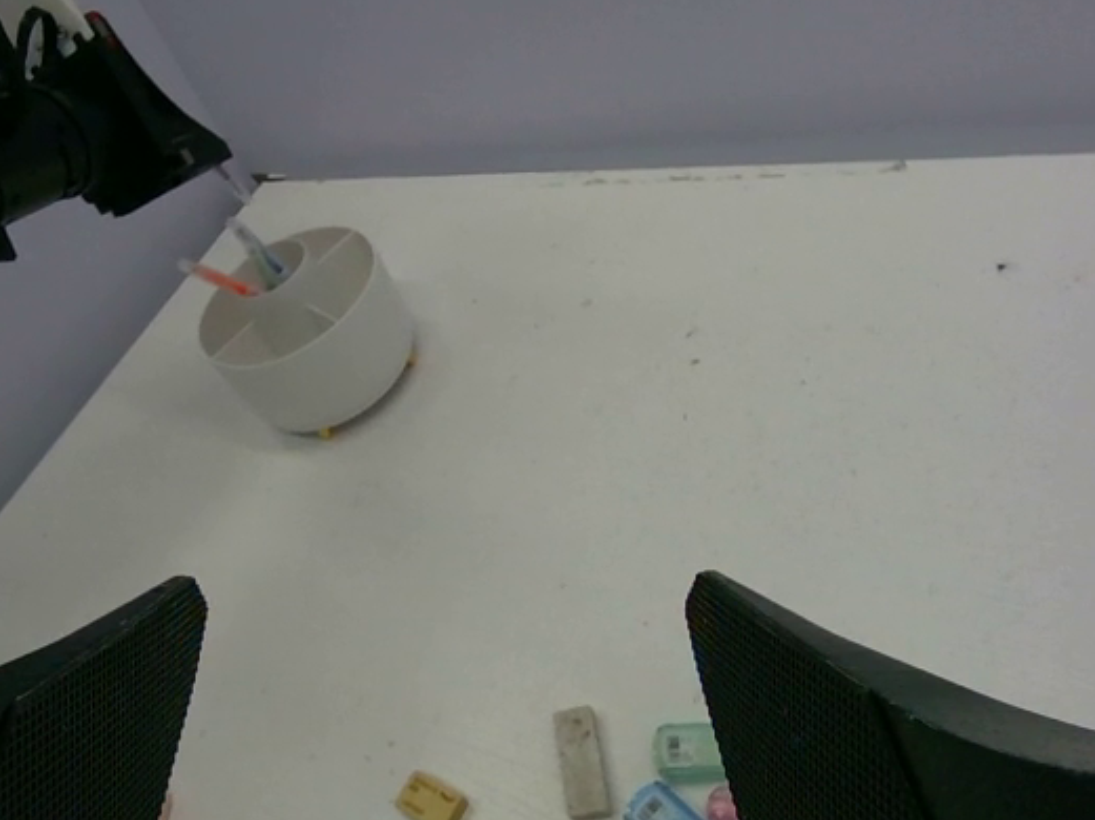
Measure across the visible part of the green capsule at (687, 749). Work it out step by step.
True span ≈ 2.7 cm
Endpoints: (685, 724), (690, 783)
Apparent span = √((690 - 685)² + (783 - 724)²) = 59 px
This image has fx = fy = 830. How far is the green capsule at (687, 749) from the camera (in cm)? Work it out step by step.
Distance = focal length × true span / apparent span = 830 × 2.7 / 59 = 38.0 cm
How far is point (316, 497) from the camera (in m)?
0.606
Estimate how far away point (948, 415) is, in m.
0.459
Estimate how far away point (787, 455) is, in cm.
48.1
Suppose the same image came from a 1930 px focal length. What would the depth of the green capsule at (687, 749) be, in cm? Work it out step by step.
Distance = focal length × true span / apparent span = 1930 × 2.7 / 59 = 88.3 cm
